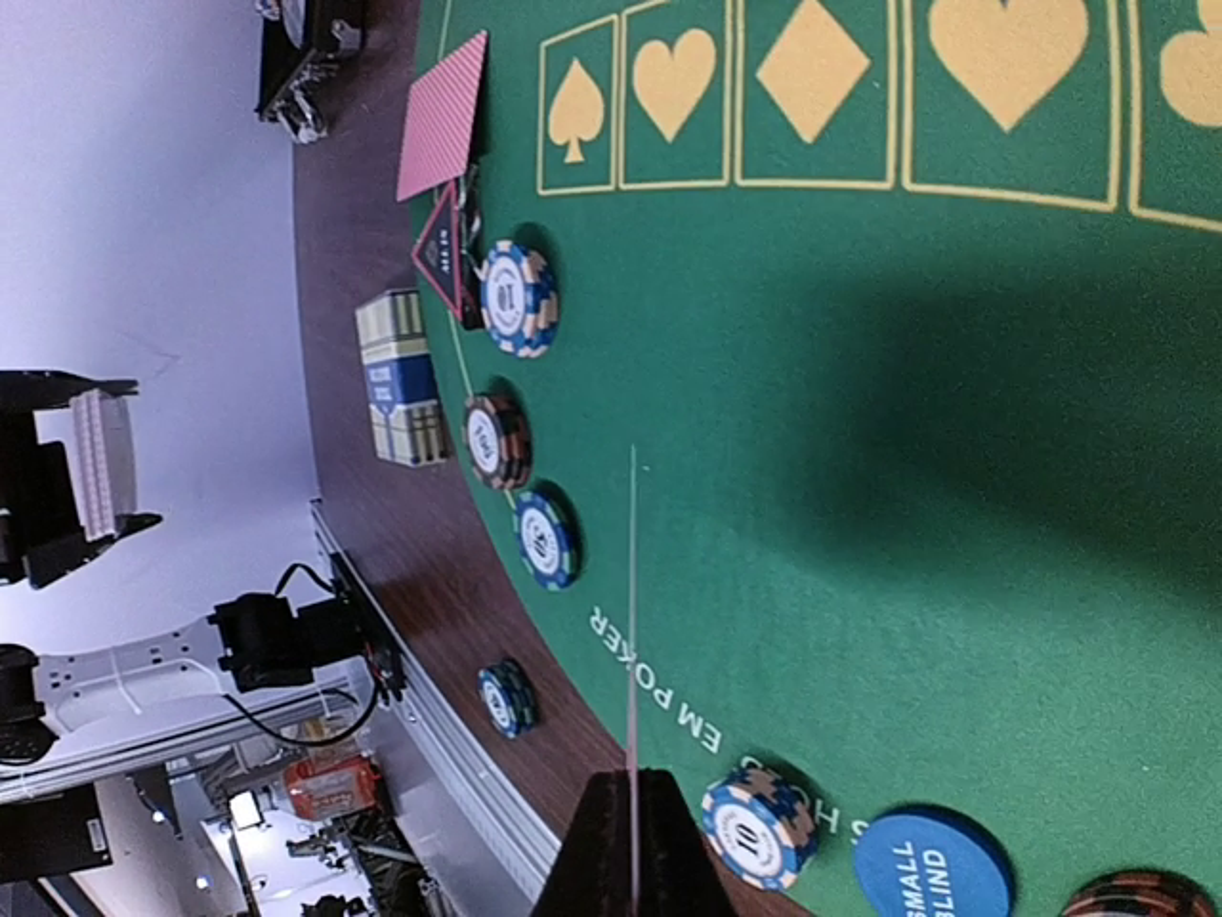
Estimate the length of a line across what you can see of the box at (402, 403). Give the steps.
True size ~ 9.0 cm
Endpoints: (381, 294), (415, 465)
Apparent size = sqrt((415 - 381)**2 + (465 - 294)**2) = 174 px
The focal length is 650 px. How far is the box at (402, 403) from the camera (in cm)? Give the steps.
Distance from the camera = focal length * true size / apparent size = 650 * 9.0 / 174 = 33.6 cm
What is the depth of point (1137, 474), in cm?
8.6
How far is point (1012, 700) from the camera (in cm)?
11.2
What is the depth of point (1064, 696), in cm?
10.2
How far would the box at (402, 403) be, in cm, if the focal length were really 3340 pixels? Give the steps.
Distance from the camera = focal length * true size / apparent size = 3340 * 9.0 / 174 = 172.8 cm
